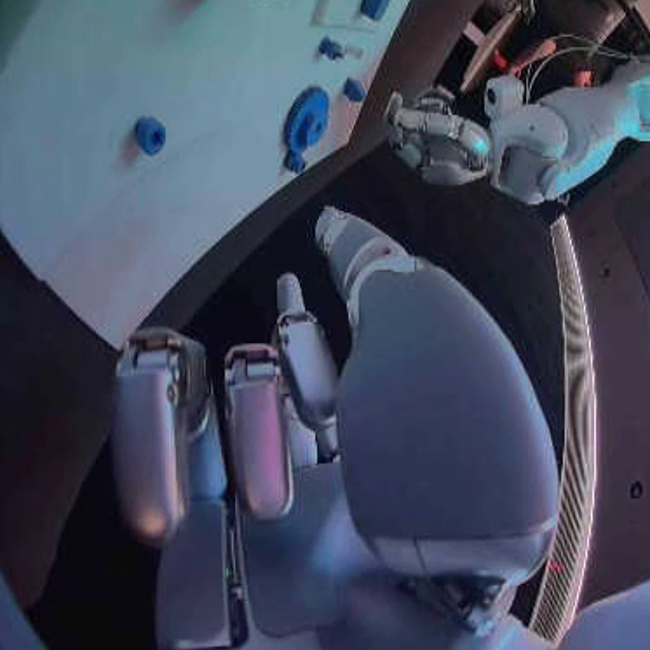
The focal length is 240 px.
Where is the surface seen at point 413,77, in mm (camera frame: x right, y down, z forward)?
(173, -422, 367)

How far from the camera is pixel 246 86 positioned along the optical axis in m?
0.129

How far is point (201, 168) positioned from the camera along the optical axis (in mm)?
148

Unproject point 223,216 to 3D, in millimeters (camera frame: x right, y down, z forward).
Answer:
(-102, -84, 214)

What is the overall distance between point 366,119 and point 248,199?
0.273 metres

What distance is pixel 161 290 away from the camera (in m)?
0.187

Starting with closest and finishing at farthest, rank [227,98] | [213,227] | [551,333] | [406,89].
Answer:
[227,98], [213,227], [406,89], [551,333]

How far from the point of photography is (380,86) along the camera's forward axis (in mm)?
297

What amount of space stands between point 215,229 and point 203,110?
0.356 ft

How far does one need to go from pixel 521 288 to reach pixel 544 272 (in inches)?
17.96

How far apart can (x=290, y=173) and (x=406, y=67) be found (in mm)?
289

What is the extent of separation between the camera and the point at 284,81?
0.509ft

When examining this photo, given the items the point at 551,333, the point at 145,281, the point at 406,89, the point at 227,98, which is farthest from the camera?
the point at 551,333

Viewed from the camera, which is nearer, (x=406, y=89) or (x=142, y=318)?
(x=142, y=318)

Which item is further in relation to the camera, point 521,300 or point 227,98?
point 521,300

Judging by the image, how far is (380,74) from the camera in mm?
267

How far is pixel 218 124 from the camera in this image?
0.439 ft

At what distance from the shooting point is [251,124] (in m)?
0.162

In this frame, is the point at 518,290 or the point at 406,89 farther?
the point at 518,290

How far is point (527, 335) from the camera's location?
34.81 inches

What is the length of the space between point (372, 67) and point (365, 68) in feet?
0.062

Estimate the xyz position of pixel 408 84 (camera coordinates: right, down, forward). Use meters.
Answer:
(0.163, -0.410, 0.375)

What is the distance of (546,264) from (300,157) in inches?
74.39
